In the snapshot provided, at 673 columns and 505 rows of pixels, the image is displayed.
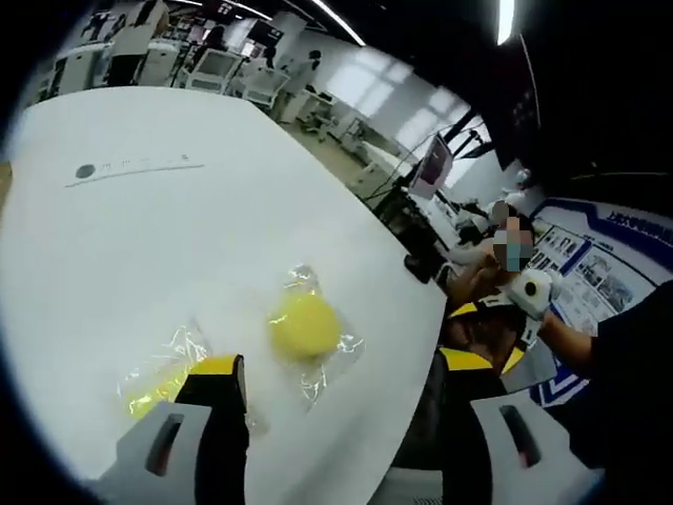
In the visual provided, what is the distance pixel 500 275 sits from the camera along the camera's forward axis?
70.8cm

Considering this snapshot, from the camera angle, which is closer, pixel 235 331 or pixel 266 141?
pixel 235 331

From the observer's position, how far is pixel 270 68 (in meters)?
1.960

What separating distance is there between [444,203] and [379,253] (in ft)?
3.802

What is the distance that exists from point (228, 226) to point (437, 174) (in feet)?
2.702

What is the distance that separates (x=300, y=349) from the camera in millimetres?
213

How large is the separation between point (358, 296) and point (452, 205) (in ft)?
4.443

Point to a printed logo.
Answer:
(131,165)

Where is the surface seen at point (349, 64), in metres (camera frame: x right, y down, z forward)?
(0.206, -4.358, 3.787)

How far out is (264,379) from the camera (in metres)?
0.195

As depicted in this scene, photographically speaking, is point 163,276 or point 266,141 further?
point 266,141

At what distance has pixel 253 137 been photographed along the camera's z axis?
56.1 cm

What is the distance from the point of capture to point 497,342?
2.232ft

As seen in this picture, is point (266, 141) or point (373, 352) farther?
point (266, 141)

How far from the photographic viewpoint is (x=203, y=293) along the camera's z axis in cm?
21.4

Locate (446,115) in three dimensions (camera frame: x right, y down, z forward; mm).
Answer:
(2124, -2773, 3486)

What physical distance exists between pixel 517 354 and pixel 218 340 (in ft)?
1.218

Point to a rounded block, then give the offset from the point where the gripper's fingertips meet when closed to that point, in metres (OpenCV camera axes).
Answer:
(305, 324), offset (-0.035, 0.026, 0.103)

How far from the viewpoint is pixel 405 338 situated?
1.240 ft

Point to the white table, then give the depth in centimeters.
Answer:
(158, 231), 21.3 centimeters
